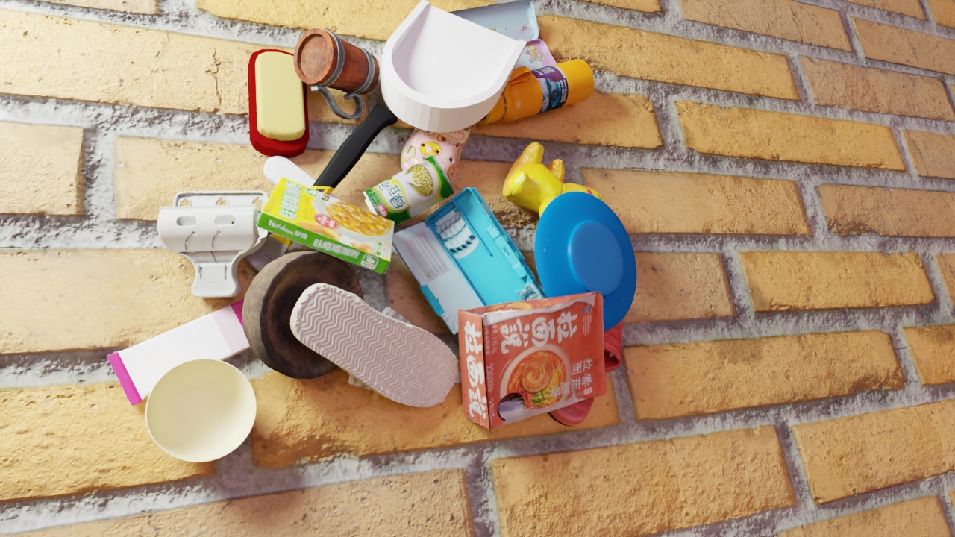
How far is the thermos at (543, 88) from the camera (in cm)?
119.3
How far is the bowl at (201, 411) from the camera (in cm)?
81.1
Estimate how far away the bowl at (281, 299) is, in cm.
87.4
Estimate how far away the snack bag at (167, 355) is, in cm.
86.4
